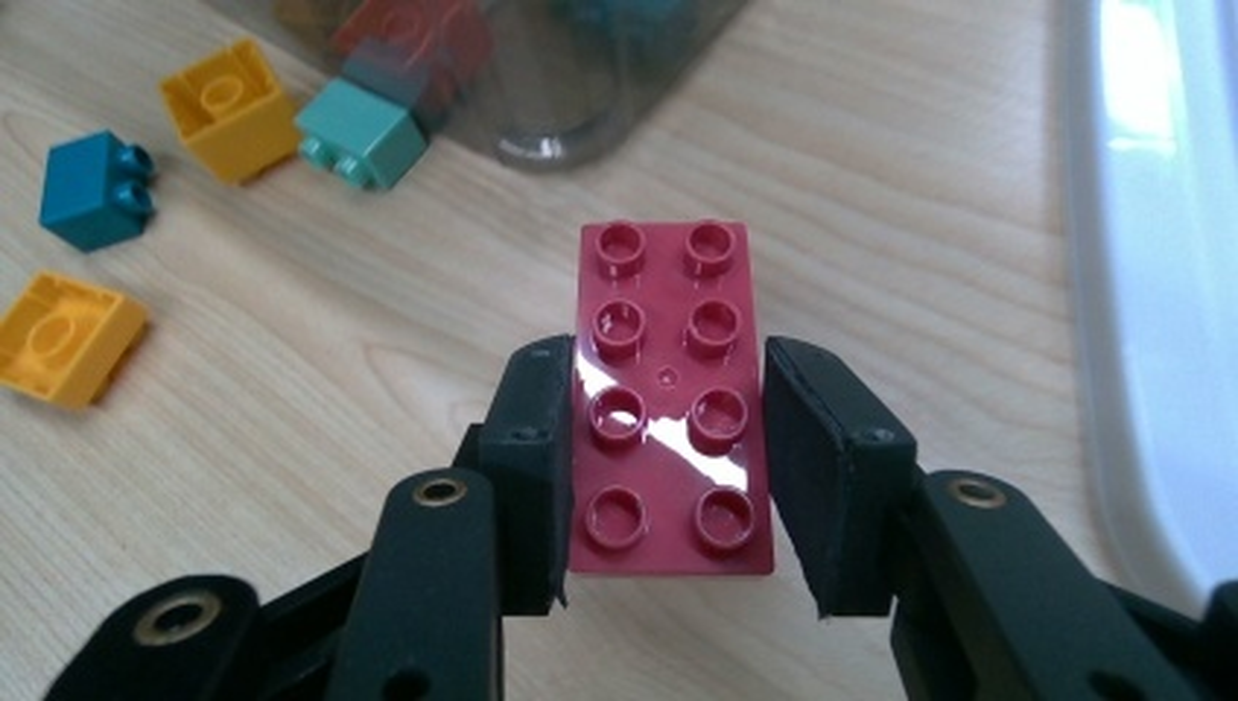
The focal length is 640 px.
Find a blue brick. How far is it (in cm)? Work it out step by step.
Pixel: (97, 211)
Opposite edges: (97, 135), (97, 246)
Size in pixels = 246 - 135 = 111 px
Actual size ≈ 3.4 cm
Distance = focal length * actual size / size in pixels = 640 * 3.4 / 111 = 19.6 cm
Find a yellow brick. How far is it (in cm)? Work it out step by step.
Pixel: (71, 325)
Opposite edges: (46, 401), (85, 284)
Size in pixels = sqrt((85 - 46)^2 + (401 - 284)^2) = 123 px
Actual size ≈ 3.3 cm
Distance = focal length * actual size / size in pixels = 640 * 3.3 / 123 = 17.2 cm
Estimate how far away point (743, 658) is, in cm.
12.6
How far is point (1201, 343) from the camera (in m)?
0.133
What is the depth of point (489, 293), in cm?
17.0
